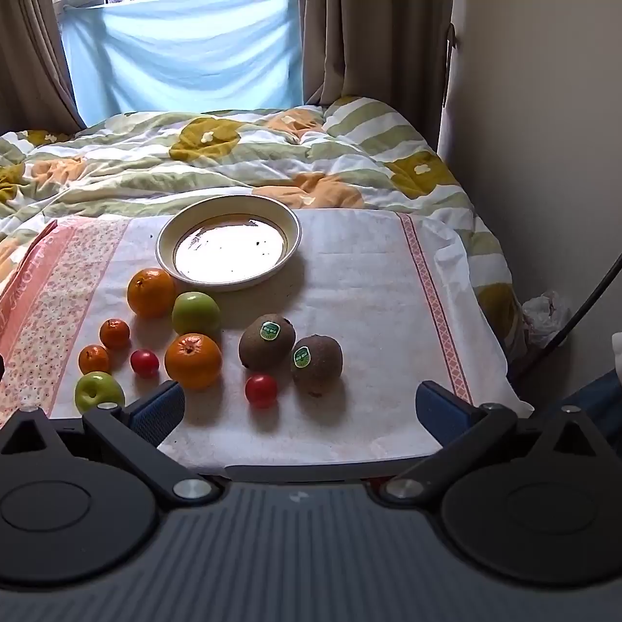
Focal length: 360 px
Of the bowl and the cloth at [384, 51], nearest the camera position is the bowl.
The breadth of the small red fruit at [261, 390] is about 31 mm.
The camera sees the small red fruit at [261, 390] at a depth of 333 mm.
